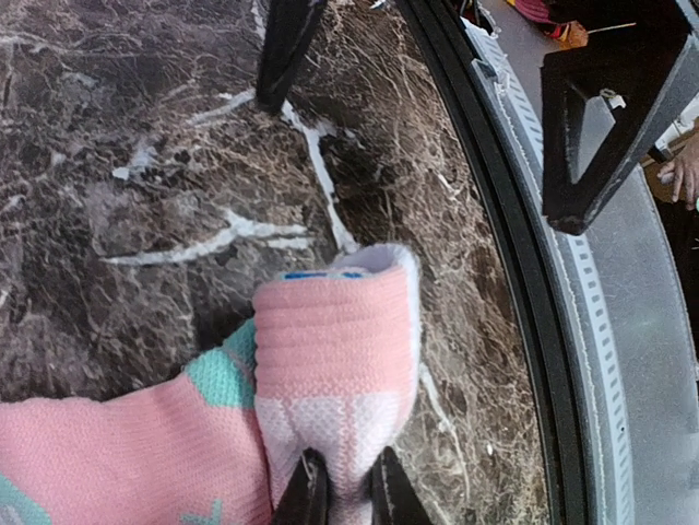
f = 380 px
1. Counting pixel rows from the top of the image, which of the pink sock at (170,453) or the salmon-pink sock at (339,328) has the lower row index?
the salmon-pink sock
2. Suppose the image were accidentally flipped horizontally. Would the salmon-pink sock at (339,328) then show up to the left or right of the pink sock at (170,453)?
left
